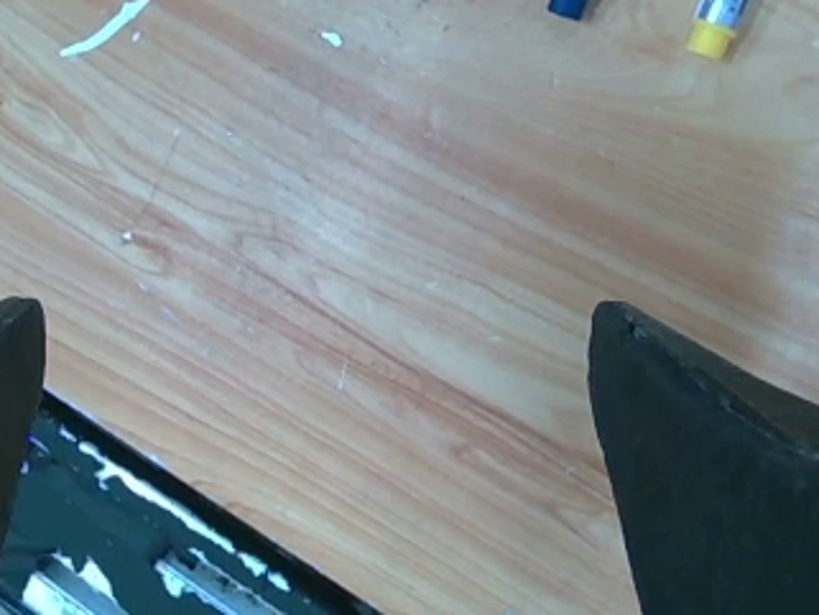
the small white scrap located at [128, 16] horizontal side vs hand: left
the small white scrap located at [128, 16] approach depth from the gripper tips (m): 0.147
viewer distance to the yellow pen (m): 0.231
